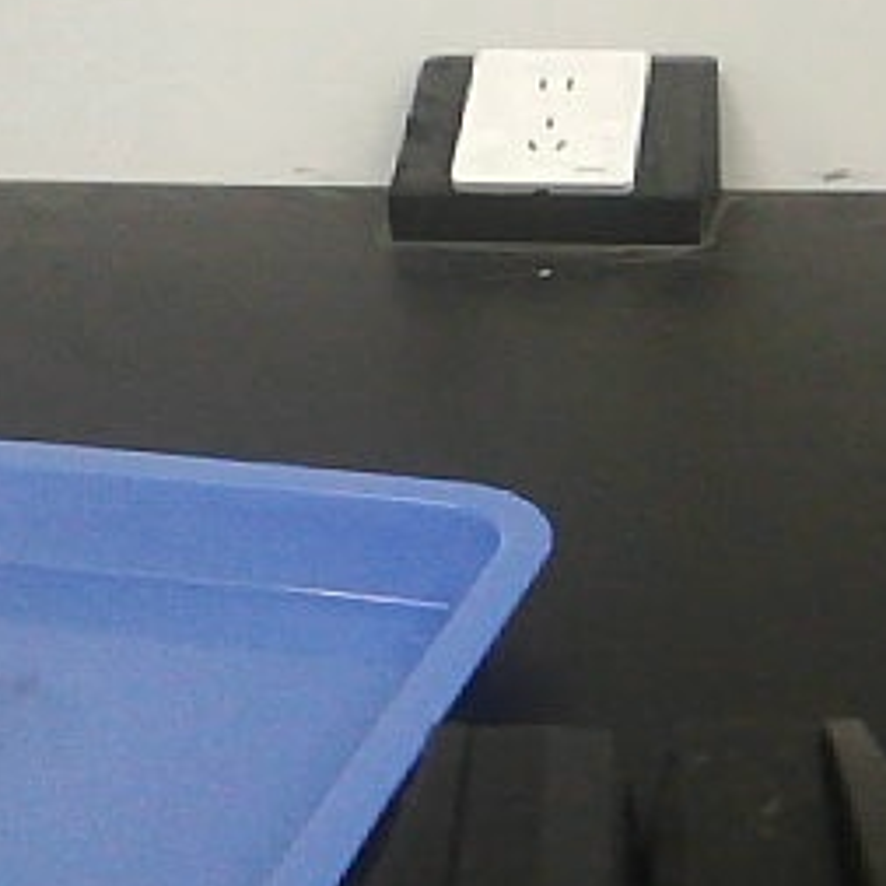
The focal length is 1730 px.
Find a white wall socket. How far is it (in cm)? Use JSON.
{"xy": [555, 117], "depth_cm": 81.7}
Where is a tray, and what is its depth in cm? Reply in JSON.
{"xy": [148, 677], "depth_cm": 46.4}
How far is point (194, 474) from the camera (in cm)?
51.1
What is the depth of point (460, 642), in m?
0.421
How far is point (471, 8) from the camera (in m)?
0.854
